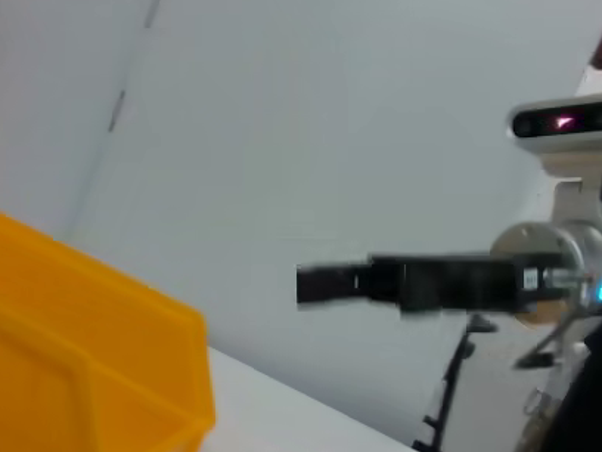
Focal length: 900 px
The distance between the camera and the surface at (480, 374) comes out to 270.6 centimeters.
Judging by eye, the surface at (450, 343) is 87.4 centimeters from the camera.
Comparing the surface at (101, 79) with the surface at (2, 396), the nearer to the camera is the surface at (2, 396).
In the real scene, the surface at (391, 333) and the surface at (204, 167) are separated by 24.5 centimeters, point to point.
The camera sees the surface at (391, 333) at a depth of 87.9 centimeters.
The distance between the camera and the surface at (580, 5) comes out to 82.7 centimeters.
